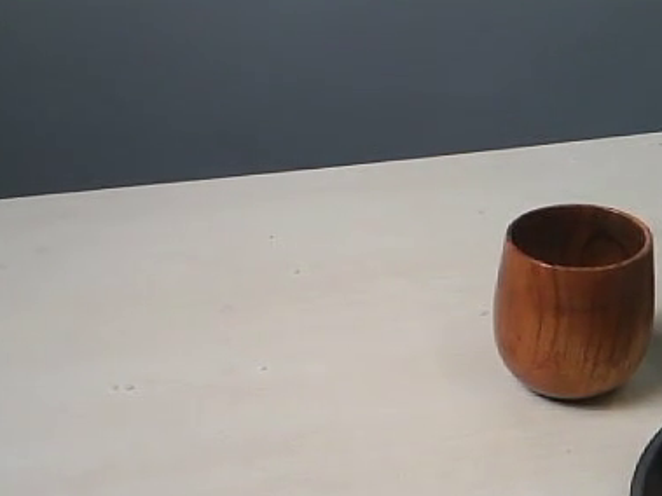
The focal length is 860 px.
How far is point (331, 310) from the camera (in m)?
0.496
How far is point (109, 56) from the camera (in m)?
0.905
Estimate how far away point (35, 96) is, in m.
0.918
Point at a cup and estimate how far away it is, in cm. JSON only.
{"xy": [573, 294], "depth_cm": 36.9}
